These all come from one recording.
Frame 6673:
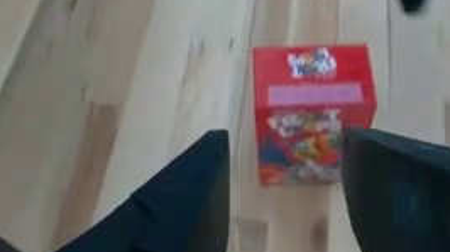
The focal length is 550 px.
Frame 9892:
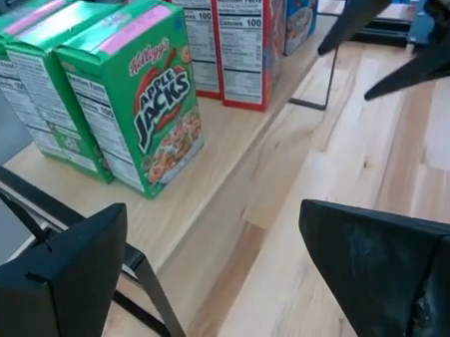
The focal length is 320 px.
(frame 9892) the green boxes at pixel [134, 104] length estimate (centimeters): 12.9
